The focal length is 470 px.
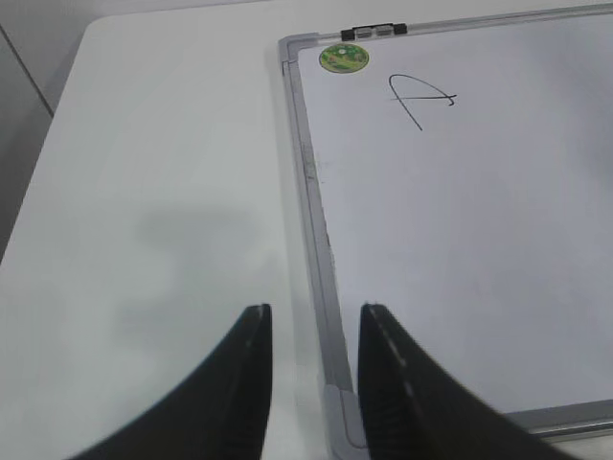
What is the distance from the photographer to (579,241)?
37.3 cm

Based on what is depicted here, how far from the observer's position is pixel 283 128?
18.77 inches

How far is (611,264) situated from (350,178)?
0.700ft

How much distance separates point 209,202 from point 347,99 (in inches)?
7.48

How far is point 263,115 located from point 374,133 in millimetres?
117

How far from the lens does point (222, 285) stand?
360 millimetres

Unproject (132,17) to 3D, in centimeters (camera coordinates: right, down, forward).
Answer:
(-23.1, -26.2, 63.2)

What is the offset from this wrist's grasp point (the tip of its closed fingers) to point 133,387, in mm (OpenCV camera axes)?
(-116, 78, 192)

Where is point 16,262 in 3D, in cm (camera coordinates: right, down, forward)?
(-23.1, 3.8, 38.0)

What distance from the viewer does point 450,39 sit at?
1.856 feet

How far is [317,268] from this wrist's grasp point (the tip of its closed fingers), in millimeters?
244

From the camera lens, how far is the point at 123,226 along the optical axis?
1.311 ft

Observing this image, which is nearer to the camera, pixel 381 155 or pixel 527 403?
pixel 527 403

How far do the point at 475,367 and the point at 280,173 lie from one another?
0.752 ft

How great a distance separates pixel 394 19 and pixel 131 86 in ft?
1.10

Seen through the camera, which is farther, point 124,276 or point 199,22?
point 199,22

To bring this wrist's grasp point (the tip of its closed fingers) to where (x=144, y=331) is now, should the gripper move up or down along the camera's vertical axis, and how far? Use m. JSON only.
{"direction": "down", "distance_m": 0.048}

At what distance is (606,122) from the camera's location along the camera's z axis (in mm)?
462

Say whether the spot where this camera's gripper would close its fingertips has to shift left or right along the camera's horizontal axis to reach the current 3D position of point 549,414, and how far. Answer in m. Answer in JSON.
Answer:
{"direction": "right", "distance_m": 0.146}

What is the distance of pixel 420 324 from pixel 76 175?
0.33 metres

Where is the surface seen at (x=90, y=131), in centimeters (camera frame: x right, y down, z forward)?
(-21.9, -8.4, 48.1)

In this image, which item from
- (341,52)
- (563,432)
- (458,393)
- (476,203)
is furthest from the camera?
(341,52)

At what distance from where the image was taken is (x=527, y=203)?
0.40 meters

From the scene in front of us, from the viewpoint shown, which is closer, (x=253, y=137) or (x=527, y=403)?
(x=527, y=403)

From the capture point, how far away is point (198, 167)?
0.44 meters

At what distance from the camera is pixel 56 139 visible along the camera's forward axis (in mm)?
476

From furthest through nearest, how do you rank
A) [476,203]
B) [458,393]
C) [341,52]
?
1. [341,52]
2. [476,203]
3. [458,393]
